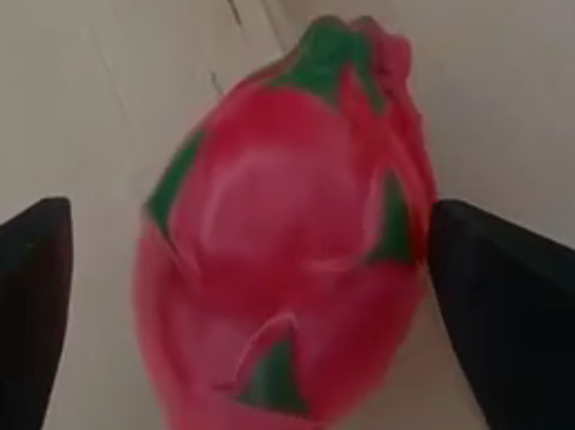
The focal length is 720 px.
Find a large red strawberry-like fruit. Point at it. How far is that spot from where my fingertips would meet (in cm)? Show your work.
Where the fingertips would meet: at (255, 238), depth: about 11.0 cm
Large red strawberry-like fruit: at (295, 194), depth: about 10.4 cm
Forward = object depth - fingertip depth = 10.4 - 11.0 = -0.6 cm
Right of the fingertips: about 0.5 cm
Down from the fingertips: about -0.7 cm
Total distance = sqrt(forward^2 + right^2 + down^2) = sqrt((-0.6)^2 + 0.5^2 + (-0.7)^2) = 1.0 cm
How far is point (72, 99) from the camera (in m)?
0.170
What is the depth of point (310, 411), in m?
0.107
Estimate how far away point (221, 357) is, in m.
0.105
